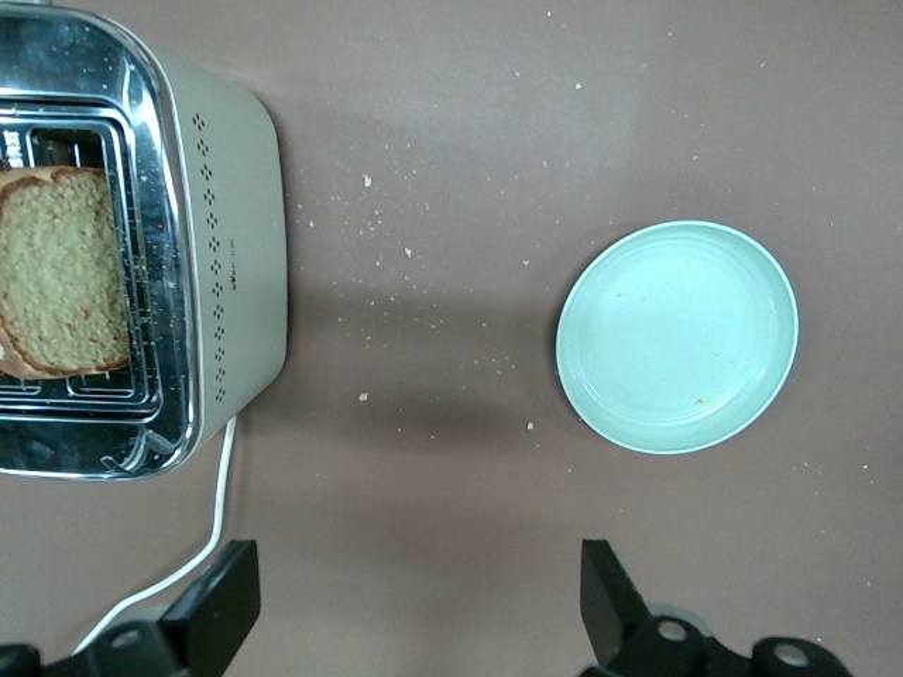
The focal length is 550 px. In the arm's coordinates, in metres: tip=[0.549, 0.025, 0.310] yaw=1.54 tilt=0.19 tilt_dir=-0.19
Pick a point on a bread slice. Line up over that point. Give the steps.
Bread slice: pixel (64, 325)
Going straight down, the gripper lands at: (455, 314)
Offset right in the picture ≈ -0.190 m
Offset up in the picture ≈ 0.042 m, ignoring height (the point only appears below the landing spot because of the viewpoint)
Picture right, in the arm's axes = (cos(yaw), sin(yaw)) = (cos(1.54), sin(1.54)) = (0.031, 1.000)
Picture up, in the arm's axes = (-sin(yaw), cos(yaw)) = (-1.000, 0.031)
Move = offset right × picture right + offset up × picture up = -0.190 × (0.031, 1.000) + 0.042 × (-1.000, 0.031) = (-0.048, -0.189) m
New position = tip + move = (0.549, 0.025) + (-0.048, -0.189) = (0.501, -0.164) m
Length of the move = √((-0.048)² + (-0.189)²) = 0.195 m
Lined up before the move (within 0.02 m)? 0.195 ≥ 0.02, so no
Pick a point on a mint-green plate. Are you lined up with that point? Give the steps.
Mint-green plate: pixel (679, 327)
Going straight down, the gripper lands at: (455, 314)
Offset right in the picture ≈ 0.191 m
Offset up in the picture ≈ -0.013 m
Picture right, in the arm's axes = (cos(yaw), sin(yaw)) = (cos(1.54), sin(1.54)) = (0.031, 1.000)
Picture up, in the arm's axes = (-sin(yaw), cos(yaw)) = (-1.000, 0.031)
Move = offset right × picture right + offset up × picture up = 0.191 × (0.031, 1.000) + (-0.013) × (-1.000, 0.031) = (0.019, 0.191) m
New position = tip + move = (0.549, 0.025) + (0.019, 0.191) = (0.568, 0.216) m
Length of the move = √(0.019² + 0.191²) = 0.192 m
Lined up (within 0.02 m)? 0.192 ≥ 0.02, so no
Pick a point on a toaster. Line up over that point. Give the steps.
Toaster: pixel (179, 140)
Going straight down, the gripper lands at: (455, 314)
Offset right in the picture ≈ -0.133 m
Offset up in the picture ≈ 0.132 m
Picture right, in the arm's axes = (cos(yaw), sin(yaw)) = (cos(1.54), sin(1.54)) = (0.031, 1.000)
Picture up, in the arm's axes = (-sin(yaw), cos(yaw)) = (-1.000, 0.031)
Move = offset right × picture right + offset up × picture up = -0.133 × (0.031, 1.000) + 0.132 × (-1.000, 0.031) = (-0.136, -0.129) m
New position = tip + move = (0.549, 0.025) + (-0.136, -0.129) = (0.413, -0.104) m
Length of the move = √((-0.136)² + (-0.129)²) = 0.187 m
Lined up before the move (within 0.02 m)? 0.187 ≥ 0.02, so no
